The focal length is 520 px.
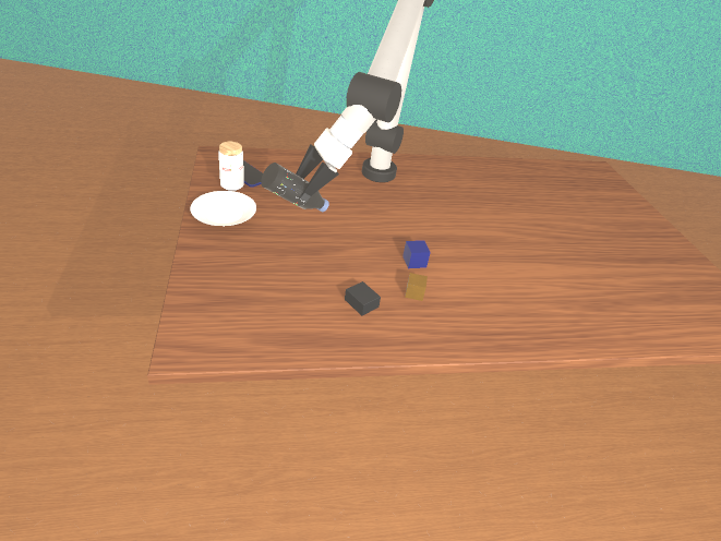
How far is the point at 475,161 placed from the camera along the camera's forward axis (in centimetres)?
179.7

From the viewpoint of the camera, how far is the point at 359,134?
1.09 m

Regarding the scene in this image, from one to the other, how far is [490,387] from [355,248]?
44.13 inches

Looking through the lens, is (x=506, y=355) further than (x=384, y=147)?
No

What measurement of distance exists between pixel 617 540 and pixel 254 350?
1.45 meters

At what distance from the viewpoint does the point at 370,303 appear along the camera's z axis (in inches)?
44.84

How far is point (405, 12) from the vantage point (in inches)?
48.17

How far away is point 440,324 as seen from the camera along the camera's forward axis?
1.16m

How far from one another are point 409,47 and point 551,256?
691 millimetres

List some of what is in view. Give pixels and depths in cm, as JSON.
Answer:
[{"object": "plate", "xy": [223, 208], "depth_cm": 139.5}, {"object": "cube", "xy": [416, 287], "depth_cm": 118.6}, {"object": "bottle", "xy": [290, 188], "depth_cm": 111.3}]

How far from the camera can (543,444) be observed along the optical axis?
1971 millimetres

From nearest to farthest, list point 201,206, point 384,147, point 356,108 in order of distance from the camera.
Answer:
point 356,108 < point 201,206 < point 384,147

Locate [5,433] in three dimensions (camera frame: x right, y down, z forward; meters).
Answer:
(-1.197, 0.550, 1.751)

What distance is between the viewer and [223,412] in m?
1.91

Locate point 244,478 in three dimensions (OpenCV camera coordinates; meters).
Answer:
(-0.384, 0.689, 1.732)

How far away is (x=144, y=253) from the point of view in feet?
8.34

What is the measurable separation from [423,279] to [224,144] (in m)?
0.68

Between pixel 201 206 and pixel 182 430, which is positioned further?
pixel 182 430
